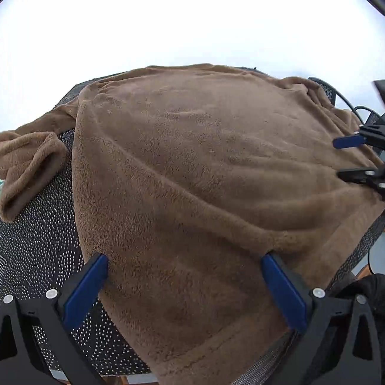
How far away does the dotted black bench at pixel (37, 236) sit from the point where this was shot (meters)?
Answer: 0.116m
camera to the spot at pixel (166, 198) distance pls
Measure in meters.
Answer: 0.130m
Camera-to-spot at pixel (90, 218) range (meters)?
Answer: 0.117m
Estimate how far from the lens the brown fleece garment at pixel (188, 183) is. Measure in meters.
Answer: 0.145m
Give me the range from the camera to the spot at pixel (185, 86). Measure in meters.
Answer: 0.318m
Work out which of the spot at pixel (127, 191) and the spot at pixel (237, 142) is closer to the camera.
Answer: the spot at pixel (127, 191)
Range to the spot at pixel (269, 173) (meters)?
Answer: 0.159m
